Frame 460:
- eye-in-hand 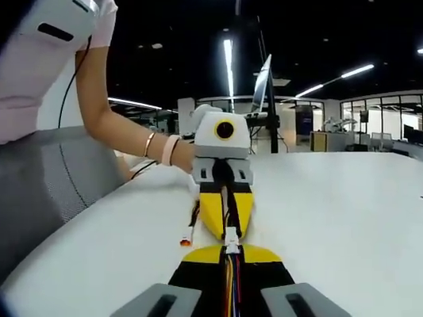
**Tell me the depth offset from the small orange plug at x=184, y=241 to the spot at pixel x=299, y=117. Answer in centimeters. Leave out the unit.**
449

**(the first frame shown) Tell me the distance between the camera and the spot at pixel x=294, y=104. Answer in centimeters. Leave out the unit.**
465

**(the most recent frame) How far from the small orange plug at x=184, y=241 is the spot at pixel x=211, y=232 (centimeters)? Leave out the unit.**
3

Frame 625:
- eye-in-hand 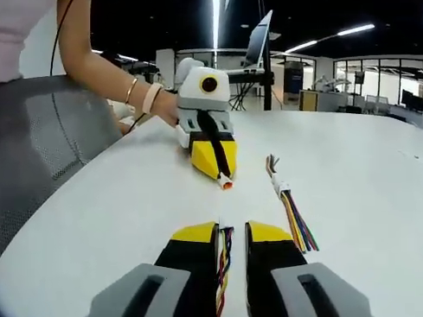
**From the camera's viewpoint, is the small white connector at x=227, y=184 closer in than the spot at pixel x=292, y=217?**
no

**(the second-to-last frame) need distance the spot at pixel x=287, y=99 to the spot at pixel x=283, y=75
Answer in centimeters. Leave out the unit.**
85

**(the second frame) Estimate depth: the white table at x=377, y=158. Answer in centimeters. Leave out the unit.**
22

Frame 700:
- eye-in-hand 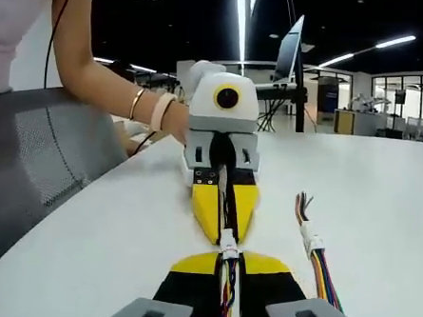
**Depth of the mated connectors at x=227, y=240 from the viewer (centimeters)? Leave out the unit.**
13

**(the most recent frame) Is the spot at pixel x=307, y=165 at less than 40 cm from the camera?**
yes

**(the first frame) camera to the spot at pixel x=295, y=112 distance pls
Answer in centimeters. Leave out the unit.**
463

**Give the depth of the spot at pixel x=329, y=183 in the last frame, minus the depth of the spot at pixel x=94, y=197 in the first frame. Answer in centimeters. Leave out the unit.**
-4

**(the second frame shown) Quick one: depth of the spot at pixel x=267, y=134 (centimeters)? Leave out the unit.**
36

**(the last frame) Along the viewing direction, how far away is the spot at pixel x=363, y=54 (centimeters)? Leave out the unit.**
353

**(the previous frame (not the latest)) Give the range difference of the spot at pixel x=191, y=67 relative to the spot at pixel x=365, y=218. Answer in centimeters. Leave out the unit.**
14

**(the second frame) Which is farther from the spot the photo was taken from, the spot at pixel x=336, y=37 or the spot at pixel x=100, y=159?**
spot at pixel x=336, y=37

